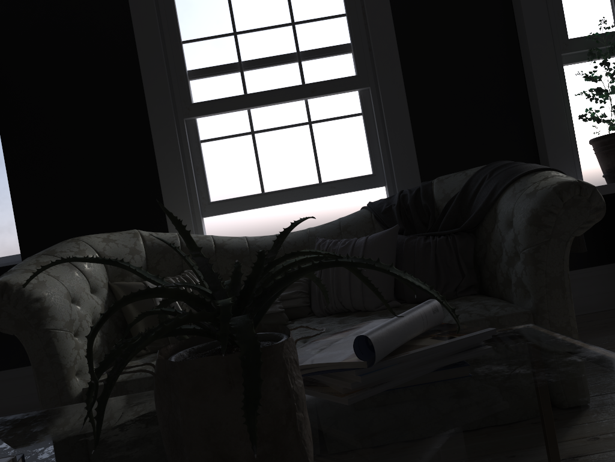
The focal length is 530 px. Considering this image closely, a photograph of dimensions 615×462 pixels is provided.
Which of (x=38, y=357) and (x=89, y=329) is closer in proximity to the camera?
(x=38, y=357)

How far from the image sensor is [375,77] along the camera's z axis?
3.87m

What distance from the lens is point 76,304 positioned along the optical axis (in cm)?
256

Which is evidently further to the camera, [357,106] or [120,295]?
[357,106]

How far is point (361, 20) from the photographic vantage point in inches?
152

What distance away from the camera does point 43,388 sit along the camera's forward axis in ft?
7.46

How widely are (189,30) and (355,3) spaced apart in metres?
1.22

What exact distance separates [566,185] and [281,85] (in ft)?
7.34

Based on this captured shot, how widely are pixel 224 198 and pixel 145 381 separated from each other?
1861 mm

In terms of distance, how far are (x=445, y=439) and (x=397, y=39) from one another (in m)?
3.70

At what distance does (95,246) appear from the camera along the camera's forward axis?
2.96 meters

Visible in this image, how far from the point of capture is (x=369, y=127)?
153 inches

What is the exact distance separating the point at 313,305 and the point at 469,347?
6.69 ft

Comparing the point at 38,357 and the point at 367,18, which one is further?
the point at 367,18

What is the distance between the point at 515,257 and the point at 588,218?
358 millimetres

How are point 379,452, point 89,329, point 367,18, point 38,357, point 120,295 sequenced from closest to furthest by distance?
point 379,452 < point 38,357 < point 89,329 < point 120,295 < point 367,18

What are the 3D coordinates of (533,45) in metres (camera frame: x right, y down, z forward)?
(1.62, -1.41, 3.83)

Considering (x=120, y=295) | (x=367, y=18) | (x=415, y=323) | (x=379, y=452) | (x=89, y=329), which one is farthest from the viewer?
(x=367, y=18)

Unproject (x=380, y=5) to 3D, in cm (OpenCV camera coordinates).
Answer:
(52, -169, 382)

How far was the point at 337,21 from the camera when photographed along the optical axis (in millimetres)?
3873

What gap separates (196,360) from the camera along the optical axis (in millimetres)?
627

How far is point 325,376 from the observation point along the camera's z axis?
0.98m

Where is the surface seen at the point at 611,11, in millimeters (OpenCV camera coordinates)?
(2224, -1683, 3893)
